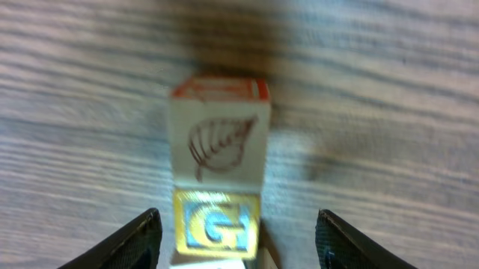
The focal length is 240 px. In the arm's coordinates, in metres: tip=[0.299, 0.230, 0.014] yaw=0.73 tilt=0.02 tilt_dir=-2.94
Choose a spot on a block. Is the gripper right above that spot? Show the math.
Block: at (217, 215)
Spot straight below the gripper: (236, 222)
Offset right in the image ≈ -0.006 m
Offset up in the image ≈ 0.012 m
Image right, in the arm's axes = (cos(yaw), sin(yaw)) = (cos(0.73), sin(0.73)) = (0.745, 0.667)
Image up, in the arm's axes = (-sin(yaw), cos(yaw)) = (-0.667, 0.745)
Move = offset right × image right + offset up × image up = -0.006 × (0.745, 0.667) + 0.012 × (-0.667, 0.745) = (-0.012, 0.005) m
New position = tip + move = (0.299, 0.230) + (-0.012, 0.005) = (0.287, 0.235) m
Length of the move = √((-0.012)² + 0.005²) = 0.013 m
Lined up (within 0.02 m)? 0.013 < 0.02, so yes
